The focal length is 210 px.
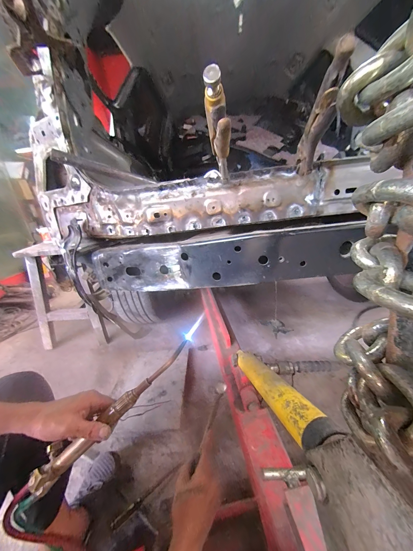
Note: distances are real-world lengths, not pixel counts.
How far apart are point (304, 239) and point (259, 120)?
167.7cm

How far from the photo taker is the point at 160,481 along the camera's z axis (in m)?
0.644

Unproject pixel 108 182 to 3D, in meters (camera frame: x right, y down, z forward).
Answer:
(-0.255, -0.243, 0.543)

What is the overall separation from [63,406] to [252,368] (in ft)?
1.260

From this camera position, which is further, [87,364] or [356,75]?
[87,364]

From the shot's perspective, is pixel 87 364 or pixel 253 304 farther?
pixel 253 304

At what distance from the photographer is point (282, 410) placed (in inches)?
12.88

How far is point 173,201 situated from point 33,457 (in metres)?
0.596

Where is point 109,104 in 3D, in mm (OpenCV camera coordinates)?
(-516, -912, 1113)

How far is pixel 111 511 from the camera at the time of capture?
59.4 centimetres

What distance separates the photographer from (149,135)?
7.044ft

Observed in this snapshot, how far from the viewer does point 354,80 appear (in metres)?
0.110

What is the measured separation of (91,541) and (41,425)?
0.515 meters

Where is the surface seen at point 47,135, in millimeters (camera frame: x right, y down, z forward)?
(-453, -398, 594)

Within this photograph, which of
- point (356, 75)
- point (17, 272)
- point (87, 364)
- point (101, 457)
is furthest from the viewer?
point (17, 272)

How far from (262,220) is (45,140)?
670mm

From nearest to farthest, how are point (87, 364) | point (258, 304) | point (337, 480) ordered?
point (337, 480) < point (87, 364) < point (258, 304)

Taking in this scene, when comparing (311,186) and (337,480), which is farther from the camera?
(311,186)

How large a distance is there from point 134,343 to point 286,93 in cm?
240.3

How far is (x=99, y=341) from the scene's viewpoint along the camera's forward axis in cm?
127.4

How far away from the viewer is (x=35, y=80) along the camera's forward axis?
0.669 m

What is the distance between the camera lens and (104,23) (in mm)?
936

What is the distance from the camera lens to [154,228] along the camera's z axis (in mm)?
483
